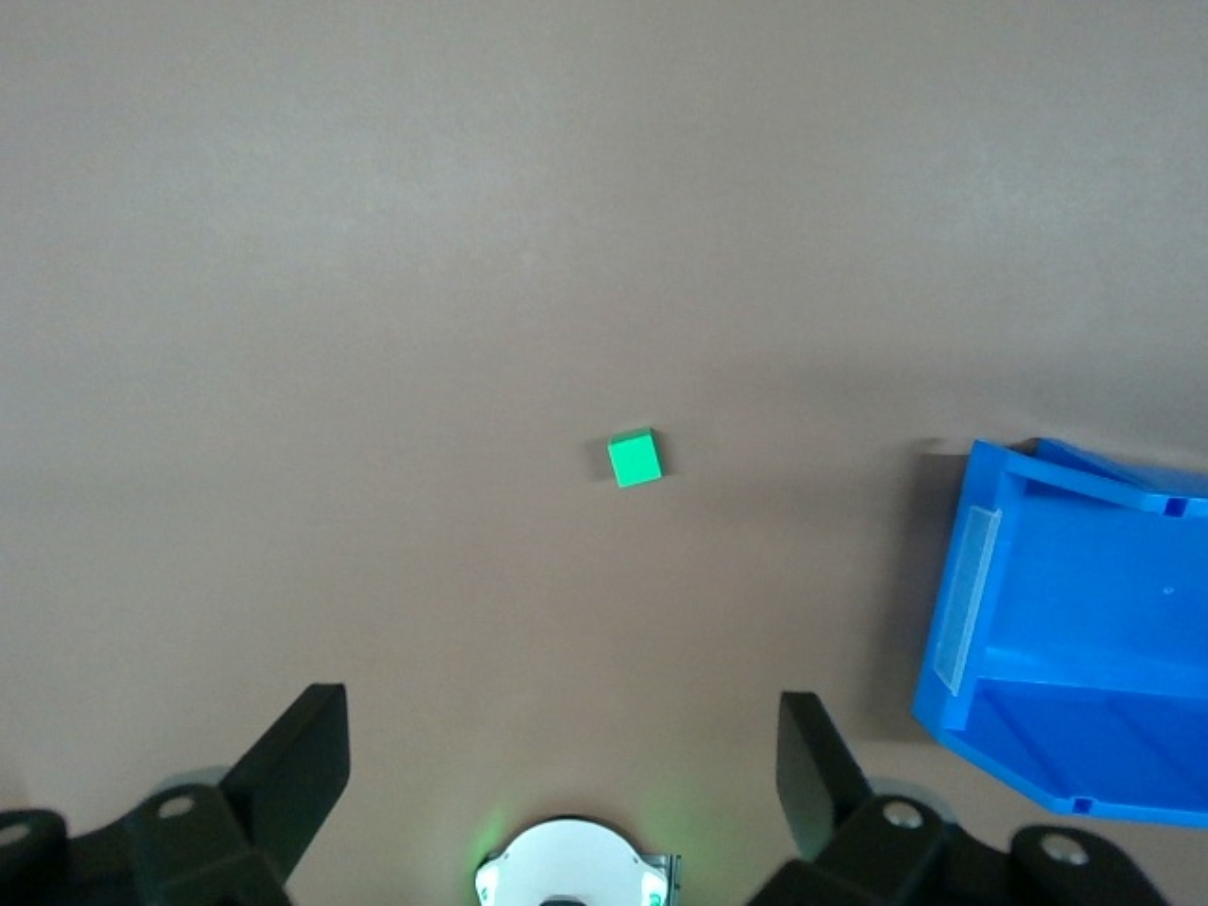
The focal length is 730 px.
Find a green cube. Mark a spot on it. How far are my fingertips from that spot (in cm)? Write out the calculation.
Where the fingertips would meet: pixel (563, 737), depth ~ 16.4 cm
Green cube: pixel (637, 459), depth ~ 58.3 cm
Ahead = object depth - fingertip depth = 58.3 - 16.4 = 41.9 cm
Right of the fingertips ~ 3.2 cm
Down from the fingertips ~ -6.3 cm
Distance = sqrt(ahead**2 + right**2 + down**2) = sqrt(41.9**2 + 3.2**2 + (-6.3)**2) = 42.5 cm
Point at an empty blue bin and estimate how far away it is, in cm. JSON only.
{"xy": [959, 606], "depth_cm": 58.7}
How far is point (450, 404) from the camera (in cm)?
60.0
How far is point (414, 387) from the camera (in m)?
0.597
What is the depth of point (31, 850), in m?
0.095
